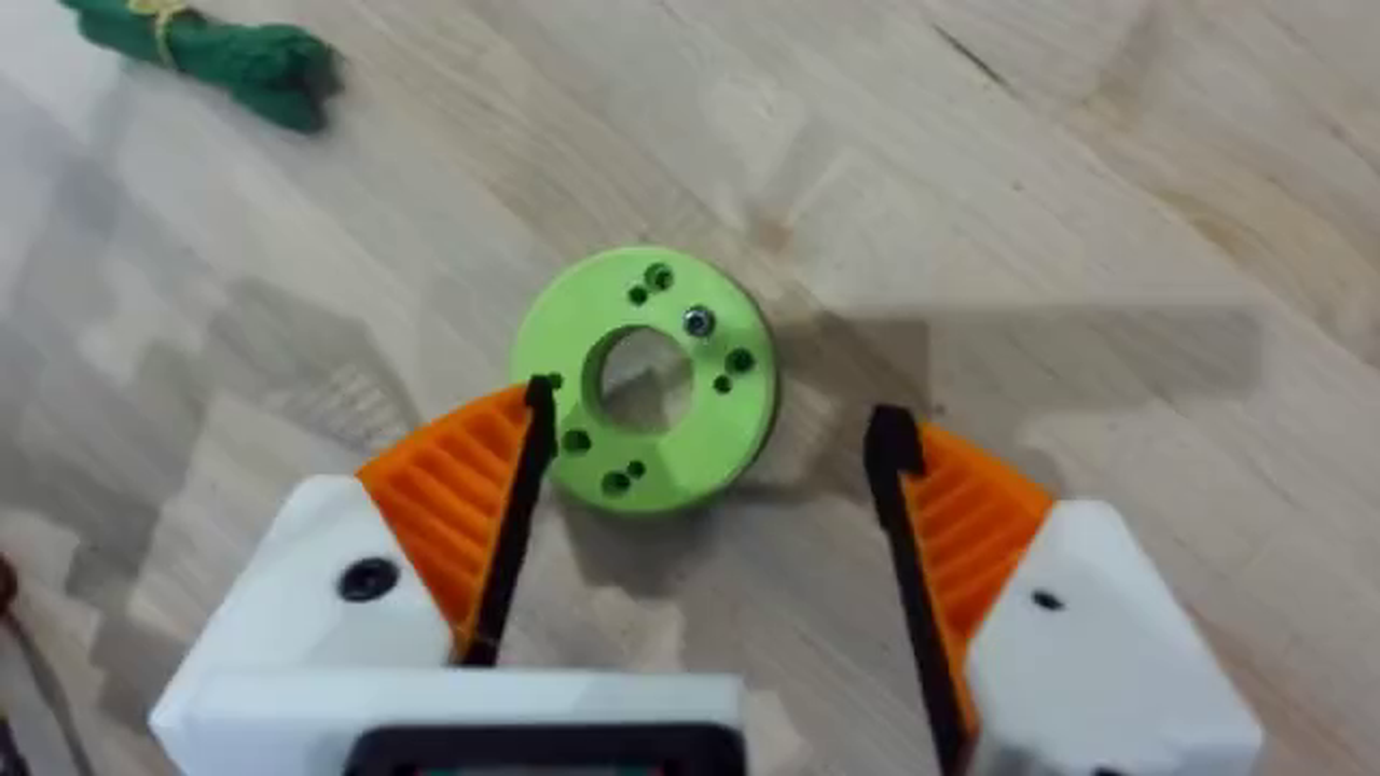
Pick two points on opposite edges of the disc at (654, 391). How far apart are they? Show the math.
True span ~ 8.5 cm
Edges: (601, 255), (697, 500)
Span in pixels = sqrt((697 - 601)**2 + (500 - 255)**2) = 263 px
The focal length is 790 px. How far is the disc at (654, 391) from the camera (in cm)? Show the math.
Distance from the camera = focal length * true span / span in pixels = 790 * 8.5 / 263 = 25.5 cm
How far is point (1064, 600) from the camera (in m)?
0.150
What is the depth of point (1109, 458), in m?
0.253
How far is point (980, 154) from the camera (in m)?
0.256
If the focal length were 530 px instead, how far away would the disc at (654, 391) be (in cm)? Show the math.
Distance from the camera = focal length * true span / span in pixels = 530 * 8.5 / 263 = 17.1 cm
